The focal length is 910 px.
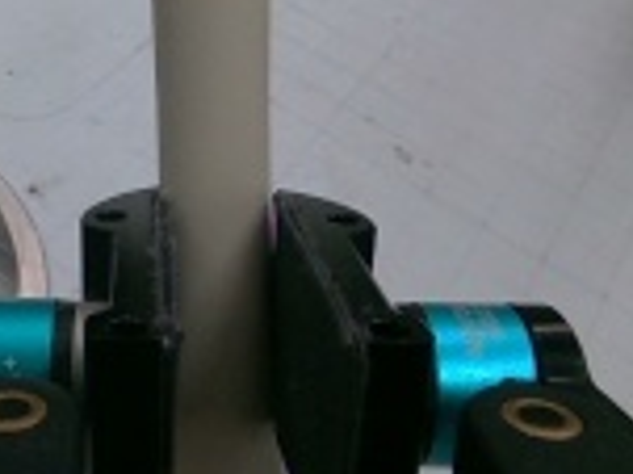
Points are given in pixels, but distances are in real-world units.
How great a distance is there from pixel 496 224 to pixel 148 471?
29.7 cm

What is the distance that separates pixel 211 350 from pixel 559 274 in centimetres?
27.1

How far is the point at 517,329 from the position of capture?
8.1 cm

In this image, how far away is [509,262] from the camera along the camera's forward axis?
352mm

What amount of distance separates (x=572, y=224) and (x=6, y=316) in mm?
320

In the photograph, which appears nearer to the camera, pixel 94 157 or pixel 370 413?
pixel 370 413

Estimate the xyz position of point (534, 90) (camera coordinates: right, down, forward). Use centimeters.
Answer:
(9.1, -6.4, 42.0)

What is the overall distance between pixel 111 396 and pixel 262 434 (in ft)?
0.118

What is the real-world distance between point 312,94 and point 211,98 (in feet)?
0.943

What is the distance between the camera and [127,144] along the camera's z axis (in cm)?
33.1

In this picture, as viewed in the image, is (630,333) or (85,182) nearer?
(85,182)

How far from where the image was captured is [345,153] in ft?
1.189

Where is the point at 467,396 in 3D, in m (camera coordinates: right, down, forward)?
(0.012, 0.013, 0.077)

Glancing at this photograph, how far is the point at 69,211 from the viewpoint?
30.4 centimetres

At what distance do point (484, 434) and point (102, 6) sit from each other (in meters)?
0.340

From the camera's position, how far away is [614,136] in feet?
1.365

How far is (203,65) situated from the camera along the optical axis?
0.092 meters

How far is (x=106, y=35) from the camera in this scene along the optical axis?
1.191 ft

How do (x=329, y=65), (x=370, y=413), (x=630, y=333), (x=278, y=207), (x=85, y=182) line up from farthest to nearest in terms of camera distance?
1. (x=329, y=65)
2. (x=630, y=333)
3. (x=85, y=182)
4. (x=278, y=207)
5. (x=370, y=413)

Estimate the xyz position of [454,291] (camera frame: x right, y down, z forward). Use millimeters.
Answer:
(46, 19, 336)

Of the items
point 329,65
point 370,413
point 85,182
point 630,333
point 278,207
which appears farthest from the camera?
point 329,65

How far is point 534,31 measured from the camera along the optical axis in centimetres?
44.8
